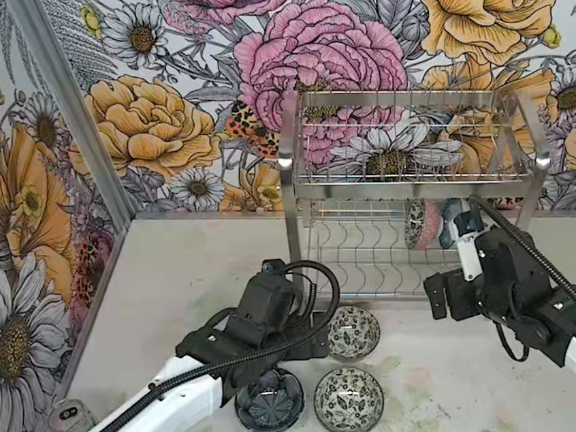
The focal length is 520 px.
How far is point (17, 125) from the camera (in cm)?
86.5
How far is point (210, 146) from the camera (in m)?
1.11
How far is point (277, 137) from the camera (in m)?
1.10
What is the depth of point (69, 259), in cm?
102.3
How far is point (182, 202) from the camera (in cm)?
124.2
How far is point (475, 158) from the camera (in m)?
1.16
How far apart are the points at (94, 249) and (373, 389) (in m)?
0.69
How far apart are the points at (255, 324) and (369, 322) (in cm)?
40.5
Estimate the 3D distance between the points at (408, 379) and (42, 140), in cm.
80.0
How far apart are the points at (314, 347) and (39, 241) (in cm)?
55.7
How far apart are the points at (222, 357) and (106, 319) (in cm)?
59.0
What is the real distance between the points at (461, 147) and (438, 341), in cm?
42.9
